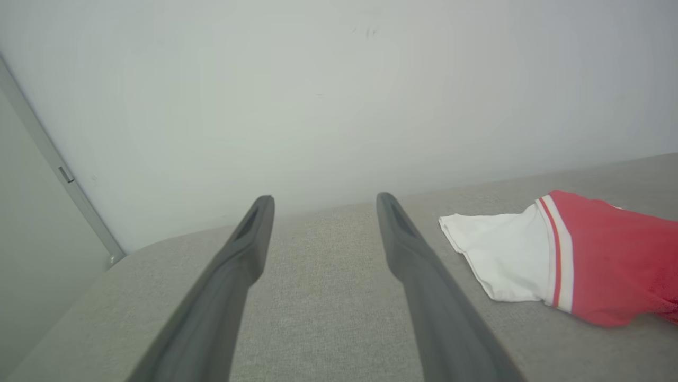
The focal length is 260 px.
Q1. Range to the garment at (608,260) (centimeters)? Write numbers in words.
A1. Nineteen centimetres

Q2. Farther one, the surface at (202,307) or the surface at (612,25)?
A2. The surface at (612,25)

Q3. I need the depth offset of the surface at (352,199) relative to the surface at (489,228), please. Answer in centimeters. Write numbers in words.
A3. Twenty-eight centimetres

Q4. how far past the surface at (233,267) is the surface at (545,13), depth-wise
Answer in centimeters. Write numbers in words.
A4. Thirty-nine centimetres

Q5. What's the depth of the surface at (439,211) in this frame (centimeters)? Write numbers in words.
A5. Thirty-seven centimetres

